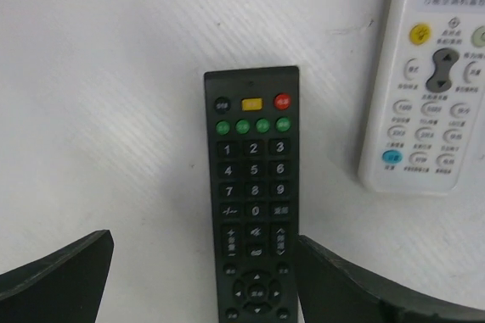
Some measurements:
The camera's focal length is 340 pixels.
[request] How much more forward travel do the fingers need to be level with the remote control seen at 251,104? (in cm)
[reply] 5.7 cm in the pointing direction.
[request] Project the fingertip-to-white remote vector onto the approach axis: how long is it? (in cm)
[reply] 4.6 cm.
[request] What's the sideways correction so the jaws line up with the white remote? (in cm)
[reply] About 10.0 cm to the right.
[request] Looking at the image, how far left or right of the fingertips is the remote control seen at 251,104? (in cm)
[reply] 2.4 cm to the right.
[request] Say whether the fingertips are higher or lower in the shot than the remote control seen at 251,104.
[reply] In the shot, the fingertips appear lower than the remote control seen at 251,104.
